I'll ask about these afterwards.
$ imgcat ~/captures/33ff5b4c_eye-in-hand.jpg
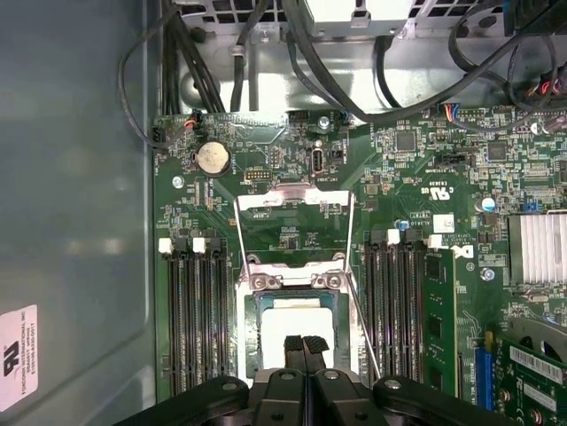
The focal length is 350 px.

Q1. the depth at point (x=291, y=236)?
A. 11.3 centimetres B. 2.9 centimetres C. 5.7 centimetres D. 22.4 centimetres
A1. D

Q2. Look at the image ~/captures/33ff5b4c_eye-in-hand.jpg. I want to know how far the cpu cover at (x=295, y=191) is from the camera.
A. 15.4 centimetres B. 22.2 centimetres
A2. B

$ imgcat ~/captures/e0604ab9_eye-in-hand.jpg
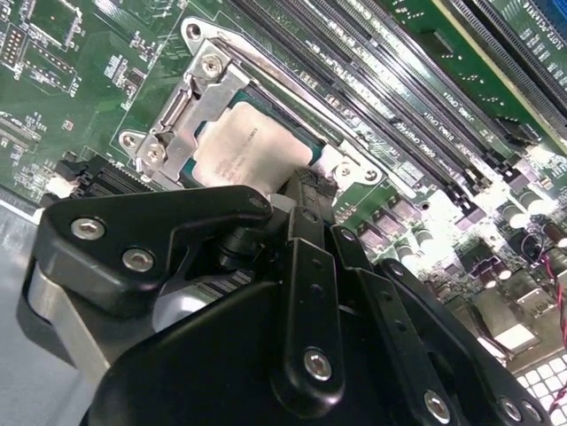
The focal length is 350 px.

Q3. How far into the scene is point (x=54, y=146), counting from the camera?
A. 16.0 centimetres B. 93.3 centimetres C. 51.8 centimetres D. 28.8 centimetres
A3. A

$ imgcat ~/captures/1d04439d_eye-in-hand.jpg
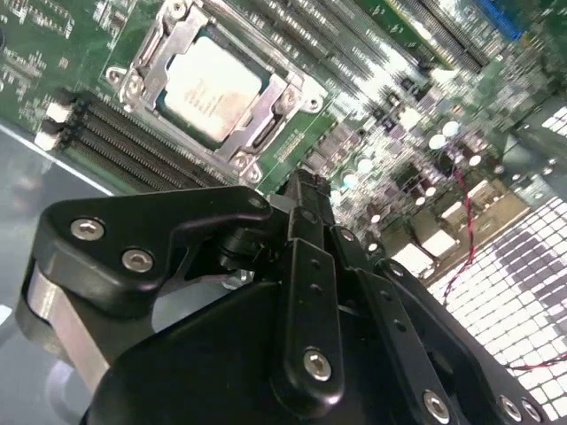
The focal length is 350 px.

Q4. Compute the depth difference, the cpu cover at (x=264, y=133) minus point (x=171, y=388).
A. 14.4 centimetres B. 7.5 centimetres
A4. A

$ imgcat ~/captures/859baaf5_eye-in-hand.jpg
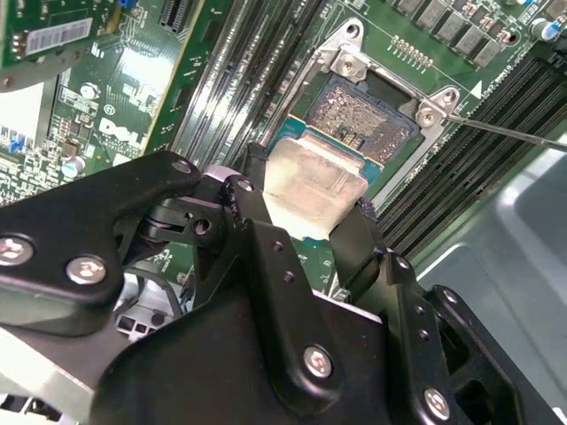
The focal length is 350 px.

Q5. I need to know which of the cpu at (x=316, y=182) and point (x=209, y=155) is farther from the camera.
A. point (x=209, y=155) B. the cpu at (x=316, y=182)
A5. A

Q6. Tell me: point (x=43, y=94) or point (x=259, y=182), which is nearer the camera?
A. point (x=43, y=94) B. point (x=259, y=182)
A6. B

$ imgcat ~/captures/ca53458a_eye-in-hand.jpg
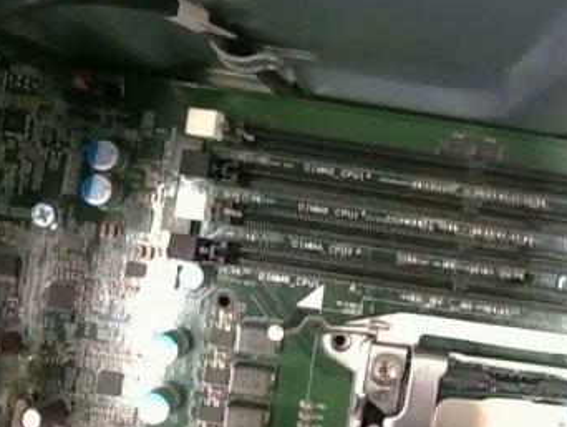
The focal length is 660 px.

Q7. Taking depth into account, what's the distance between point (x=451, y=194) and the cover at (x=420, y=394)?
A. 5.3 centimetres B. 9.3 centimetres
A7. A

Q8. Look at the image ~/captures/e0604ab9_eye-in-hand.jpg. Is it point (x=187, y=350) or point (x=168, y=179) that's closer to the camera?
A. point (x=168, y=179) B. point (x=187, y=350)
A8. B

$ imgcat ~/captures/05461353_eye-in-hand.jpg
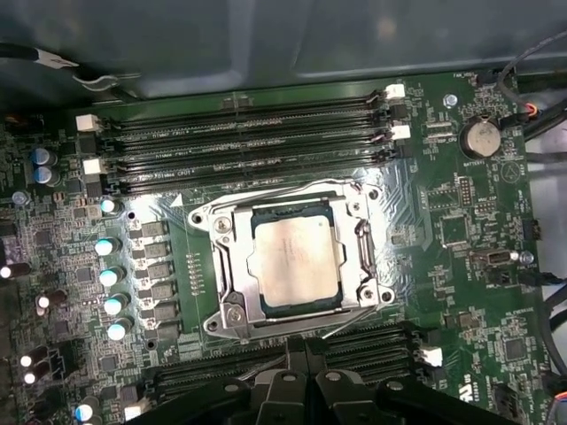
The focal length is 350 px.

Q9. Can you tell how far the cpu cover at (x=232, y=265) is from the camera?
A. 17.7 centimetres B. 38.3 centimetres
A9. A

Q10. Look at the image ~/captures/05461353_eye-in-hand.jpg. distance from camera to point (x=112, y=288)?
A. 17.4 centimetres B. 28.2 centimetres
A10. A

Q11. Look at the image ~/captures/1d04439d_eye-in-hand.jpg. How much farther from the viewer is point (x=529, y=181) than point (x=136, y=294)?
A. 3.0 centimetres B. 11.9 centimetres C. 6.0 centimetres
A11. B

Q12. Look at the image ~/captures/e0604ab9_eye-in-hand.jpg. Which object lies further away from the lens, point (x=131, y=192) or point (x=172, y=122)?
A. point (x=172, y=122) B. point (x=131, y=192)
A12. B

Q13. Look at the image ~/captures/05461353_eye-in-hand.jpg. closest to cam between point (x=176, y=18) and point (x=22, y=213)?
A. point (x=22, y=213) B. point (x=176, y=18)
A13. B

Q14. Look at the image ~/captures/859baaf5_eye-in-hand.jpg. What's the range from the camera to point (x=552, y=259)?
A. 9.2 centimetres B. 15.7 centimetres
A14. B

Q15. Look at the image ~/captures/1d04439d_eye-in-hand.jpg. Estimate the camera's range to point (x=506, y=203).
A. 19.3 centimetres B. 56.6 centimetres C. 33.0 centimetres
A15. A

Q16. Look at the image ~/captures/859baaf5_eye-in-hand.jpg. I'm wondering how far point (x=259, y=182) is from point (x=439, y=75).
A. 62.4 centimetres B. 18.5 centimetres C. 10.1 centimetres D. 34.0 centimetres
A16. C

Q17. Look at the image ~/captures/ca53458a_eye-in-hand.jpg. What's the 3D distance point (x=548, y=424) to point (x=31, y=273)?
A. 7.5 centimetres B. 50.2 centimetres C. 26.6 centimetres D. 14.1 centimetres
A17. D

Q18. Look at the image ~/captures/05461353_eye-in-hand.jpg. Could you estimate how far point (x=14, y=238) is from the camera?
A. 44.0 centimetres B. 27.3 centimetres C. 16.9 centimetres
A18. C

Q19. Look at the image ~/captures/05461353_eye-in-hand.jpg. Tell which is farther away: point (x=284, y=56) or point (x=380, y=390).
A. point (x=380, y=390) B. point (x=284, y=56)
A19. B

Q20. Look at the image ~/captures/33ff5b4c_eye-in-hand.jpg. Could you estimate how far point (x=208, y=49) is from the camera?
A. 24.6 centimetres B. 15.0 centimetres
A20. A

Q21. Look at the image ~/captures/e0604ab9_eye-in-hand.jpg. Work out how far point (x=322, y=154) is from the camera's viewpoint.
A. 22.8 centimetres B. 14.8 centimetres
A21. B

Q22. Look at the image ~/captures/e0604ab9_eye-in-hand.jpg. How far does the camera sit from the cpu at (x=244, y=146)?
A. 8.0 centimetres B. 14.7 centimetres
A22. B

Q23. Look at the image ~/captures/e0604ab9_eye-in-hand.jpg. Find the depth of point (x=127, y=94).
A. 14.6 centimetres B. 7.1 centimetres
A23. A

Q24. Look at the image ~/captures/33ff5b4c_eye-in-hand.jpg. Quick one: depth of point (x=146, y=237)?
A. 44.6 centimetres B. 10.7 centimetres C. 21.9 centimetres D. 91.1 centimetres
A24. C

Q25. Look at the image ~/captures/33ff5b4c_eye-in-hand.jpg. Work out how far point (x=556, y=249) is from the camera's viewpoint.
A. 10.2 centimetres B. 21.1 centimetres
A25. B

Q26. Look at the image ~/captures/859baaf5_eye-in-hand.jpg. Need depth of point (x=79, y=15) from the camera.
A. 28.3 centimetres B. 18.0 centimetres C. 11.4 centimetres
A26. C

